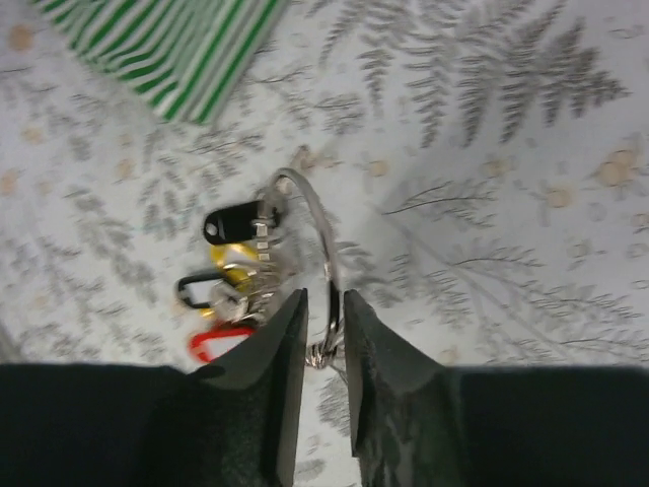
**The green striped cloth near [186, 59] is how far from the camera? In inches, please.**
Roughly 8.5 inches.

